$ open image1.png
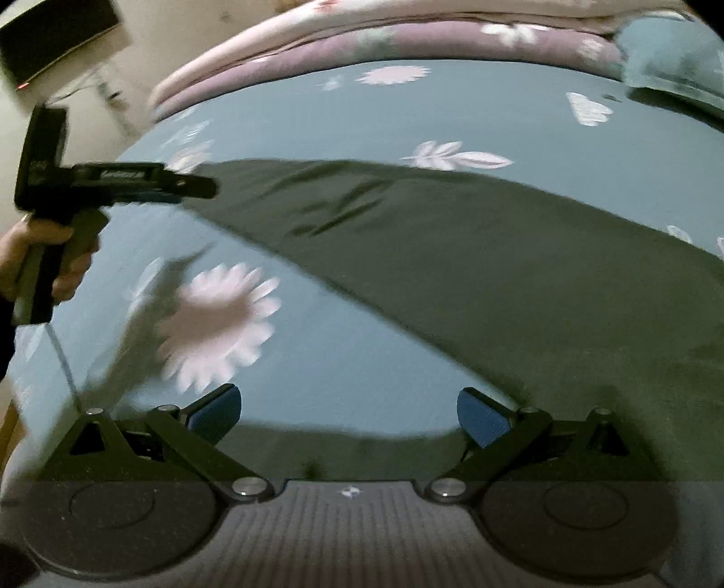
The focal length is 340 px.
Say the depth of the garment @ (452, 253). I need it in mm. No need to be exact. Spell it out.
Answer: two hundred fifty-eight millimetres
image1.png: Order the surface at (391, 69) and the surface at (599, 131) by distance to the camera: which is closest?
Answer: the surface at (599, 131)
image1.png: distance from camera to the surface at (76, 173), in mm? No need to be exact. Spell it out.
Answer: one hundred fifty-nine millimetres
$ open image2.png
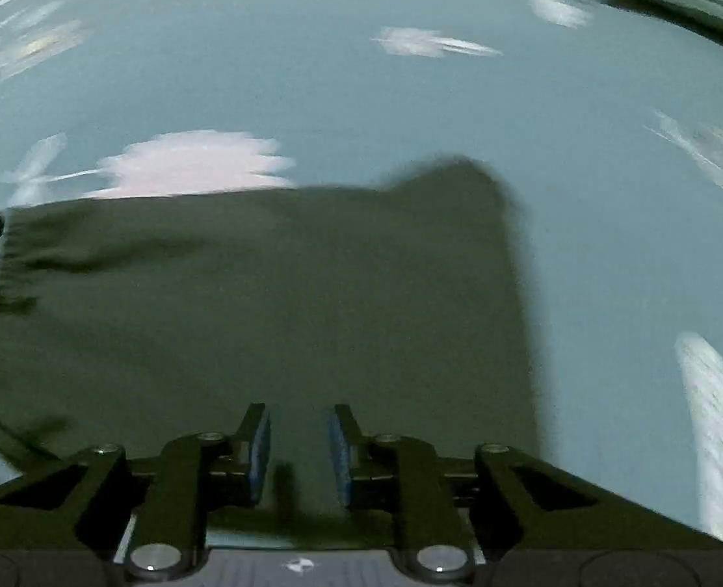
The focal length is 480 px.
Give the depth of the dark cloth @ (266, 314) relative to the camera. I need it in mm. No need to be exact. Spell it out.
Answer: two hundred thirty-eight millimetres
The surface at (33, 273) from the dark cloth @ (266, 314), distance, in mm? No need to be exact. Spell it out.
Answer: one hundred fifty millimetres
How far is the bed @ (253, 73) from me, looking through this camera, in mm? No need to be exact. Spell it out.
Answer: four hundred twelve millimetres
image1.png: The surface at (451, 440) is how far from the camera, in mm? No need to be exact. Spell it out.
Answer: one hundred eighty millimetres
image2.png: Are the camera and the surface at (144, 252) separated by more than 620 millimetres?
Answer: no
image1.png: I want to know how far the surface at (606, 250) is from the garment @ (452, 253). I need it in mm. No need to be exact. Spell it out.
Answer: one hundred thirty-five millimetres
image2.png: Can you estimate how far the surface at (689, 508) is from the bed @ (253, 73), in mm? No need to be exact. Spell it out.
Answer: four hundred sixty-eight millimetres
